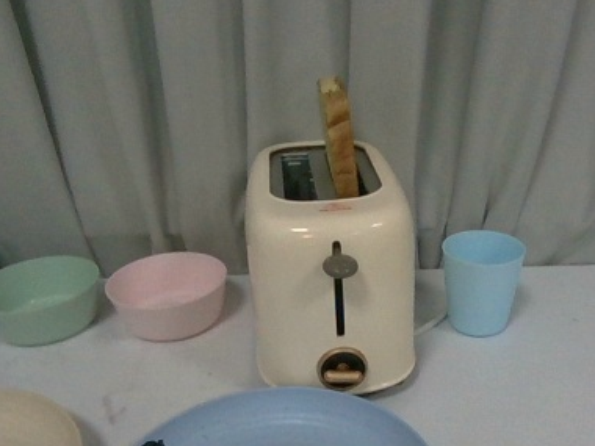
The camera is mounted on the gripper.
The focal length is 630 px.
Operator: What would you say the width of the toaster seen at column 329, row 257 is? A rough figure will do.
Robot: ~13 centimetres
Operator: how big is the toaster seen at column 329, row 257 lengthwise
A rough figure will do.
Robot: ~18 centimetres
Operator: Could you check which is nearer to the camera, the toaster seen at column 329, row 257 or the green bowl seen at column 39, row 285?
Robot: the toaster
Operator: How far is the green bowl seen at column 39, row 285 from the toaster seen at column 329, row 257? A rough figure will do.
Robot: ~38 centimetres
